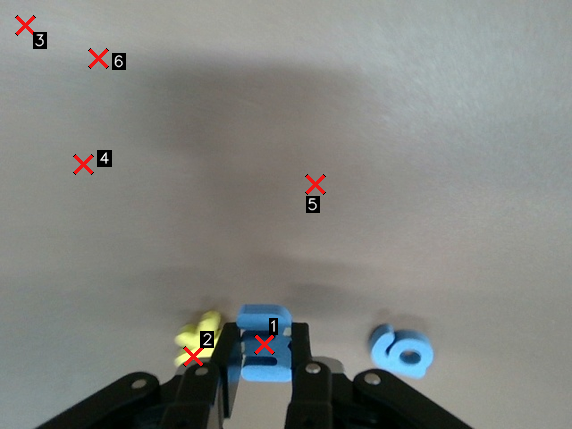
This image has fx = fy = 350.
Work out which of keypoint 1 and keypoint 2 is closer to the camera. Keypoint 1.
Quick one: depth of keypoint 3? 14.7 centimeters.
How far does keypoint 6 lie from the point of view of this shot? 15.0 centimeters.
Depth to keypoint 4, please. 16.7 centimeters.
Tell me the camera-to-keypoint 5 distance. 16.1 centimeters.
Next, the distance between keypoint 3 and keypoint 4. 6.2 centimeters.
